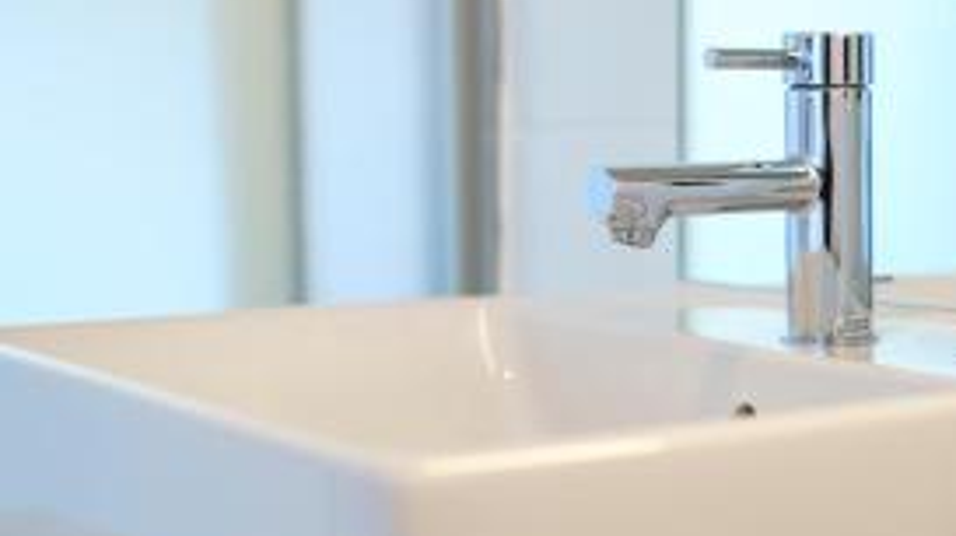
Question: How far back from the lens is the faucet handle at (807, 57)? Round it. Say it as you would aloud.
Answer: one hundred forty-six centimetres

